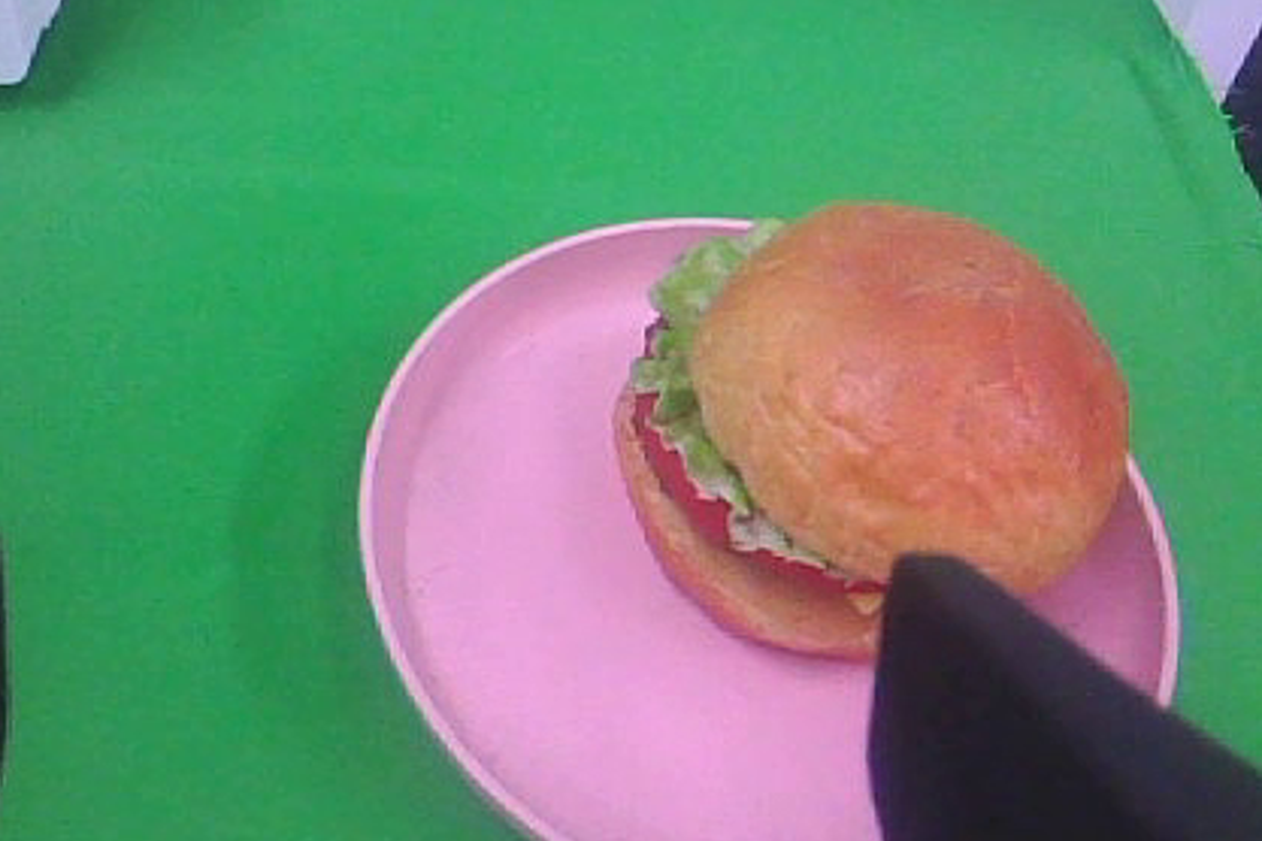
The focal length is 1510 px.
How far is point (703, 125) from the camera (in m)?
0.529
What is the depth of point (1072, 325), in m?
0.345
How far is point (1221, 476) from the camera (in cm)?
42.8
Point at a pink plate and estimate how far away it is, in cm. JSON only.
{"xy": [682, 760], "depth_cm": 36.0}
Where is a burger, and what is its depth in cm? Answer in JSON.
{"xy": [864, 385], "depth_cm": 33.1}
